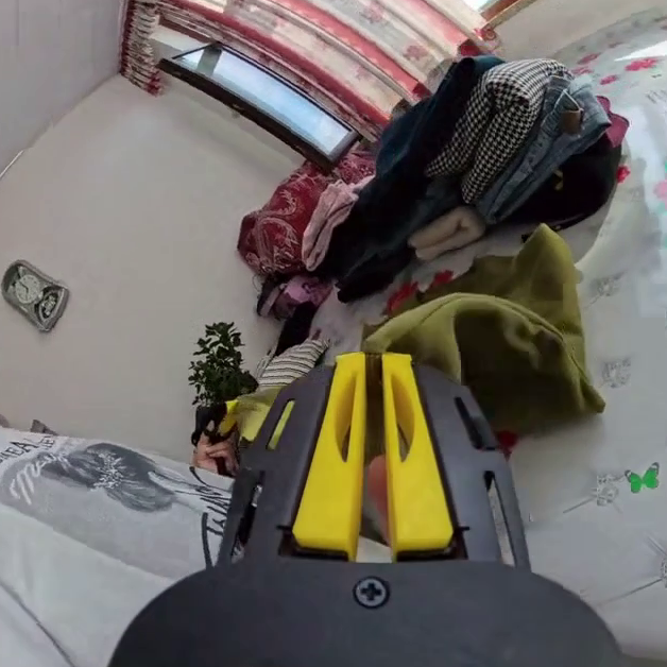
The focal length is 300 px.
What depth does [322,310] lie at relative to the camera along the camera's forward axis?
4.584 feet

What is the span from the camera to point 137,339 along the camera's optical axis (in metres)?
1.41

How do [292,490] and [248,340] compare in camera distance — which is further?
[248,340]

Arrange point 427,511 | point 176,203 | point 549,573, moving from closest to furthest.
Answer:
point 427,511 < point 549,573 < point 176,203

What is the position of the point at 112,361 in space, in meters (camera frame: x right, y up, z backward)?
(-1.170, -0.121, -1.333)

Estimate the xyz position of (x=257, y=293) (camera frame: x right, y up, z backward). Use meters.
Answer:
(-0.459, 0.243, -1.773)

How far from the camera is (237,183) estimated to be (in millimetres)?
1817

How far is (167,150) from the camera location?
5.304 feet

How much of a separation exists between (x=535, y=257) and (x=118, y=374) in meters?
1.75

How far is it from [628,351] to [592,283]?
0.12 meters

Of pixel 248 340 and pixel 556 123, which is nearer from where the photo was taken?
pixel 556 123

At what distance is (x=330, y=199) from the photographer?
0.82 m

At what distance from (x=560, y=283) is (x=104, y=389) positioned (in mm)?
1812

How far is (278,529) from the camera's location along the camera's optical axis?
2.27 inches

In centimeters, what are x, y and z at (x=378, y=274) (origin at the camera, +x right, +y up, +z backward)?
(14.2, 19.0, -94.0)

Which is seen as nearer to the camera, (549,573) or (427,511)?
(427,511)

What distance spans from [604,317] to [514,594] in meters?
0.38

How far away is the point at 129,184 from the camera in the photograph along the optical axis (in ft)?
4.84

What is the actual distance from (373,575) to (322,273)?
3.324 ft

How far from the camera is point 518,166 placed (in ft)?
1.26

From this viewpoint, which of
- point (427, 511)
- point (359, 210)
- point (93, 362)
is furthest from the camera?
point (93, 362)

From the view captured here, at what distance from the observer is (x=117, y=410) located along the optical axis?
4.285 feet

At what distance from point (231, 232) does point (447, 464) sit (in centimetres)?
193.1
